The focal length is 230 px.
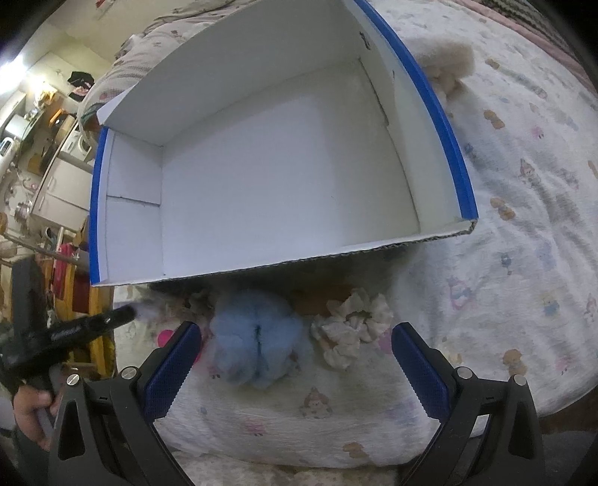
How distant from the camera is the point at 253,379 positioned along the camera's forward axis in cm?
17.3

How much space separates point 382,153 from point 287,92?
13.8cm

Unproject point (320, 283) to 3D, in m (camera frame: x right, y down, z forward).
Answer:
(0.020, 0.021, 0.199)

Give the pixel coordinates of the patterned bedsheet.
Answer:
(523, 209)

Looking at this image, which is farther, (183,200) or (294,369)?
(183,200)

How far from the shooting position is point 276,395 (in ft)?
0.609

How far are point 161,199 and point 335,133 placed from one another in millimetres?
264

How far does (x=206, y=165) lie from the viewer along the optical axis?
26.2 centimetres

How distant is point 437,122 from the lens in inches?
2.86

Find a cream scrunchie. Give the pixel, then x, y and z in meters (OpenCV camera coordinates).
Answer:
(351, 329), at (0.039, 0.050, 0.157)

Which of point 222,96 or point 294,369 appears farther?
point 222,96

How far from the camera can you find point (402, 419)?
0.459 feet

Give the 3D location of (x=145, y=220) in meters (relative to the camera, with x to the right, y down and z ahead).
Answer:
(-0.214, -0.054, 0.271)

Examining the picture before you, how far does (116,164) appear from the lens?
21.9cm

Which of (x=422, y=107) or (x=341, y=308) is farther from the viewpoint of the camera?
(x=341, y=308)

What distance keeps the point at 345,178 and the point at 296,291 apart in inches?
4.44

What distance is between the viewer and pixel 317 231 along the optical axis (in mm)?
210

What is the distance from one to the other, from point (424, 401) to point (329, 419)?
0.130 meters

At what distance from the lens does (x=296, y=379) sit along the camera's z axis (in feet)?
0.604
